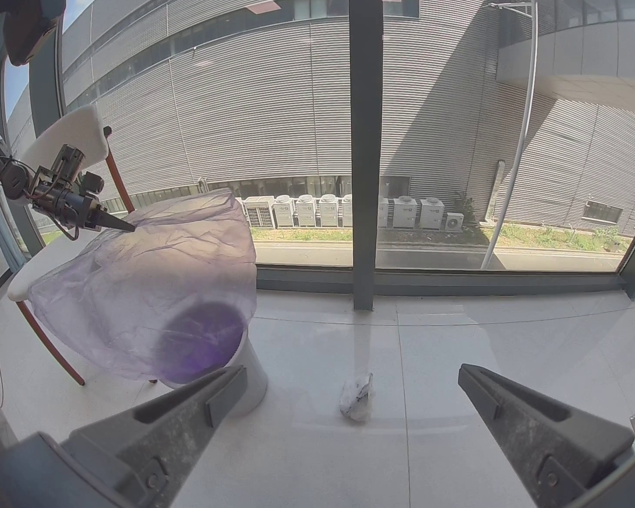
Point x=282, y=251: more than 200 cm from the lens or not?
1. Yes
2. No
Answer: 2. No
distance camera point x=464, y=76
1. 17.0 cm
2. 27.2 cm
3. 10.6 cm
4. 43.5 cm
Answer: 4. 43.5 cm
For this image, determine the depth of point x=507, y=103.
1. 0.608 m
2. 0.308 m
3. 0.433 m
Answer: 3. 0.433 m
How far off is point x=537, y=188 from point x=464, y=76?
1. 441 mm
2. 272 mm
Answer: 1. 441 mm
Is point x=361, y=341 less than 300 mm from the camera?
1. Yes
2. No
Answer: 2. No
